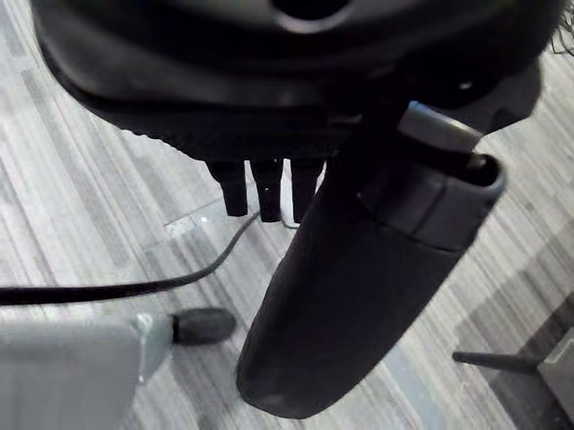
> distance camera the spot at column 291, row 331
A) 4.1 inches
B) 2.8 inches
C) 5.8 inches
B) 2.8 inches
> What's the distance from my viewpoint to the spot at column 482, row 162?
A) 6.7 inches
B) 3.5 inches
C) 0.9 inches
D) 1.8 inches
D) 1.8 inches
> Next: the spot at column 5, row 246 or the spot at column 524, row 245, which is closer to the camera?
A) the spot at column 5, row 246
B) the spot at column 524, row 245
A) the spot at column 5, row 246
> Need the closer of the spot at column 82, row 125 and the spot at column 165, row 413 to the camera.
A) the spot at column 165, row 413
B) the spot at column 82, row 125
A) the spot at column 165, row 413
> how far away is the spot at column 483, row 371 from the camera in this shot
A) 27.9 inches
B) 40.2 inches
A) 27.9 inches
